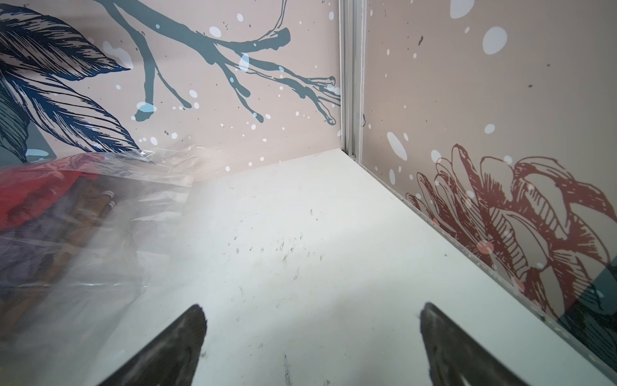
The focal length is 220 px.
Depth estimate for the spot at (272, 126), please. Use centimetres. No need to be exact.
Roughly 50 cm.

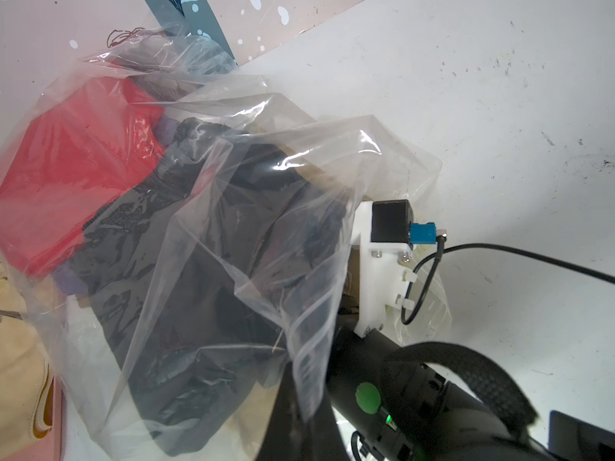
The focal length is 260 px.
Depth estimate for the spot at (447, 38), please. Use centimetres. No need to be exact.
Roughly 41 cm.

